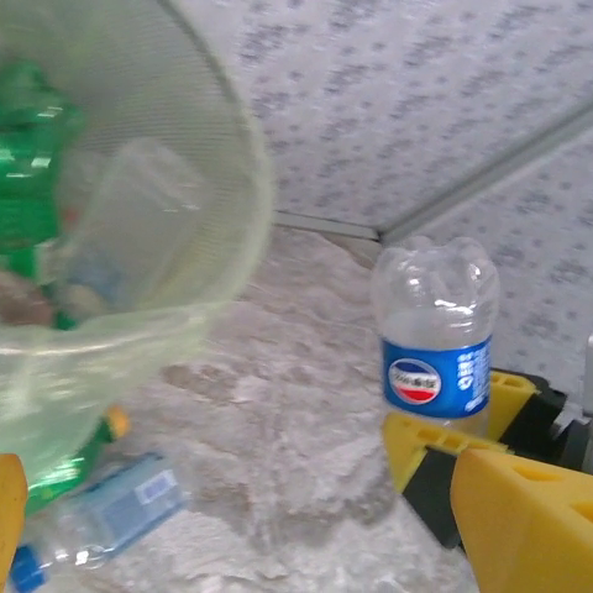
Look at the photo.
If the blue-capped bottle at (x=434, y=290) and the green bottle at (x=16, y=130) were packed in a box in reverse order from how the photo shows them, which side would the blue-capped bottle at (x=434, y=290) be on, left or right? left
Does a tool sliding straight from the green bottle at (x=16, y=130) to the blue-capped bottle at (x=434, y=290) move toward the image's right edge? yes
